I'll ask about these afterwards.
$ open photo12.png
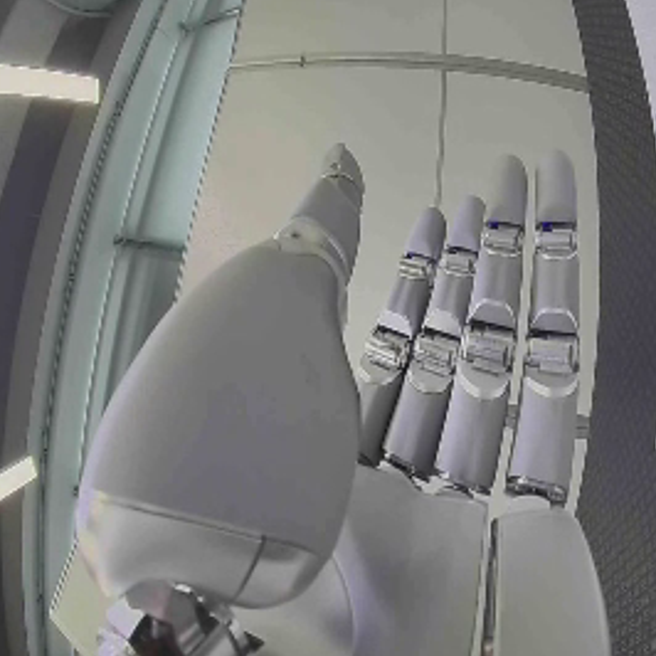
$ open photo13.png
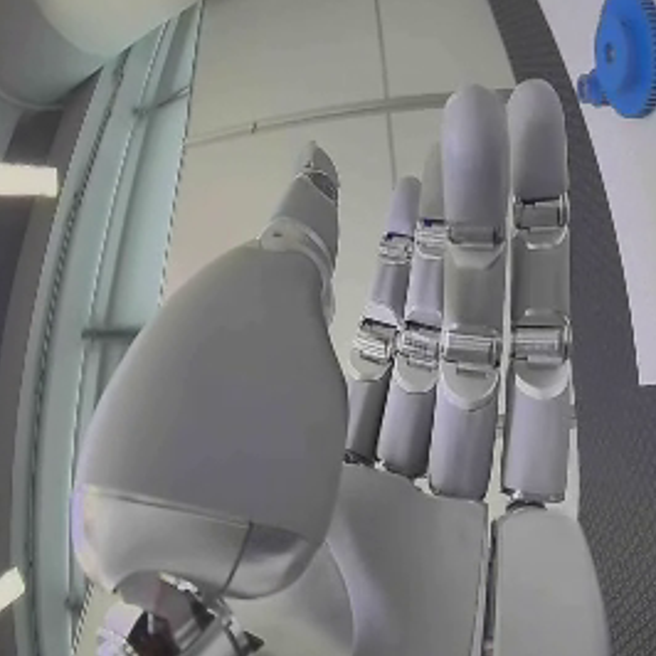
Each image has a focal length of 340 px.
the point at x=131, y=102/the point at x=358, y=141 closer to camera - the point at x=358, y=141
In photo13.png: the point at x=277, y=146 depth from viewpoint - 113.5 centimeters
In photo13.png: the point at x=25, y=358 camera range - 126.0 centimeters
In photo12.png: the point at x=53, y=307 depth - 138.8 centimeters
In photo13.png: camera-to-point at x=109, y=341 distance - 166.1 centimeters
